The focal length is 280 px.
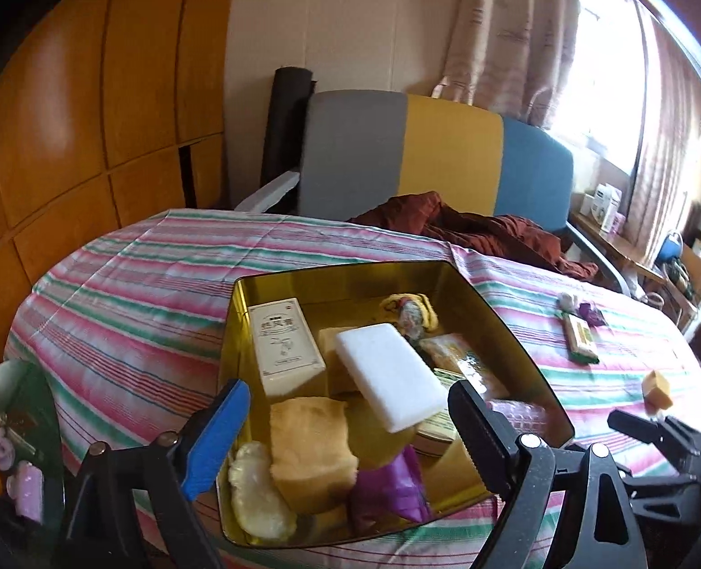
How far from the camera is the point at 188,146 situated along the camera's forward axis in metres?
0.90

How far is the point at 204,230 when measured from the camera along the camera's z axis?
520 mm

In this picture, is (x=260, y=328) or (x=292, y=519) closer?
(x=292, y=519)

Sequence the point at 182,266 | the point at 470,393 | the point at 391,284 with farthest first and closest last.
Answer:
the point at 182,266 → the point at 391,284 → the point at 470,393

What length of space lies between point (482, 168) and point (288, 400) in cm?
102.0

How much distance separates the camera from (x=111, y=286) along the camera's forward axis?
355 millimetres

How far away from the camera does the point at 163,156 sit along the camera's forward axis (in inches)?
30.87

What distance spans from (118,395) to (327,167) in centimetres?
96.8

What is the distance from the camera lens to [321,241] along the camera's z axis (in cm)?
48.9

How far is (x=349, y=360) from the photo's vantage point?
0.679 ft

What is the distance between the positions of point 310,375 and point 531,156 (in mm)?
1134

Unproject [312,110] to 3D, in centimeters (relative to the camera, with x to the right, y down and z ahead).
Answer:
(-14.1, -67.2, 90.8)

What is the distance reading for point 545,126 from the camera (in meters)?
0.84

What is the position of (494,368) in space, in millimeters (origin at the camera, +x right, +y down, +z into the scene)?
(160, 90, 266)

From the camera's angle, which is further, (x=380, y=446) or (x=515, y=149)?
(x=515, y=149)

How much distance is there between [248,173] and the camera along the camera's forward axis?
1.29 meters

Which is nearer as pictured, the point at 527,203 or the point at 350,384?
the point at 350,384

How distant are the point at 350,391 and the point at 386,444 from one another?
61mm

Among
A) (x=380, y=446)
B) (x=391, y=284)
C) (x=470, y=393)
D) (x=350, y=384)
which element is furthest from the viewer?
(x=391, y=284)

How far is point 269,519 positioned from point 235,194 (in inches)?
58.95

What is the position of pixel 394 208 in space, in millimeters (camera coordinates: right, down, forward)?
(105, -182, 643)

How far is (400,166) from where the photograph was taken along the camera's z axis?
0.93 m

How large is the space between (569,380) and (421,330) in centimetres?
22.0
